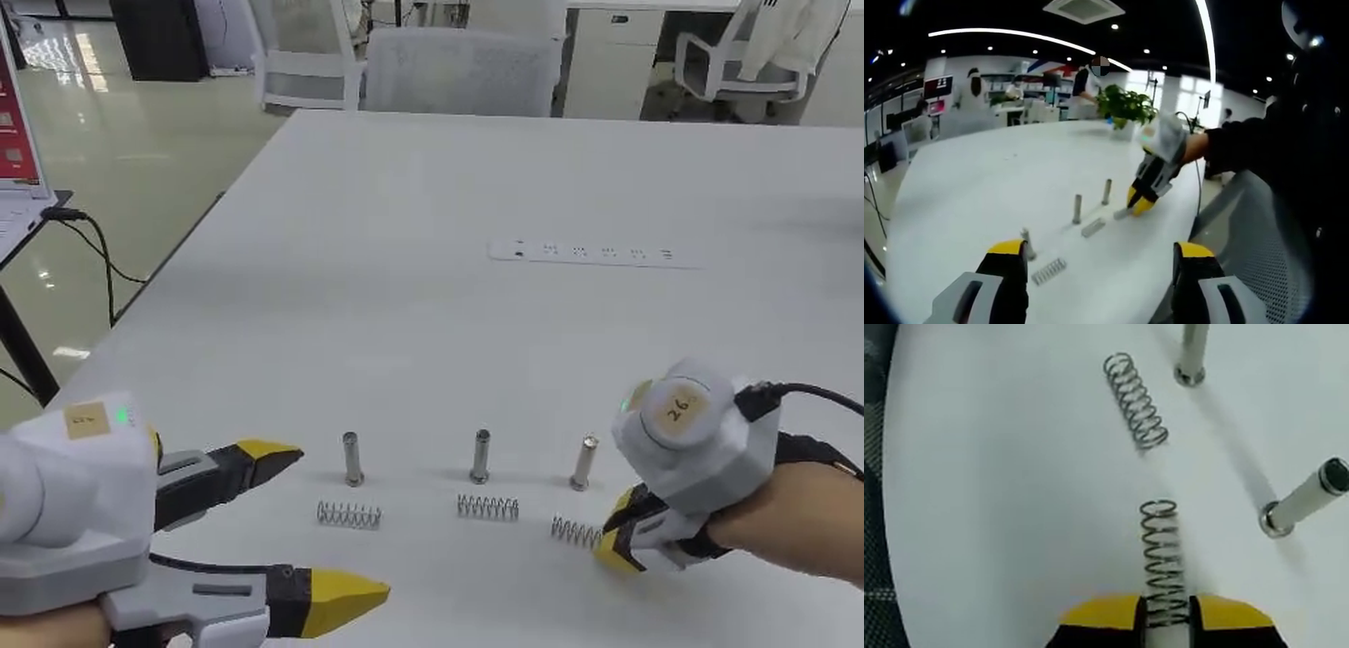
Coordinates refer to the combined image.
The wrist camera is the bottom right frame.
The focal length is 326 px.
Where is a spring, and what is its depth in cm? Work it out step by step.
Location: (1162, 546)
Opposite edges: (1146, 564), (1184, 561)
Span in pixels = √((1184 - 1146)² + (564 - 561)²) = 38 px
Actual span ≈ 1.6 cm
Distance = focal length · actual span / span in pixels = 326 · 1.6 / 38 = 13.7 cm
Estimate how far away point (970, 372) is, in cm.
17.8
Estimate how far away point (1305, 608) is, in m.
0.12
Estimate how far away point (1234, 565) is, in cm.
13.0
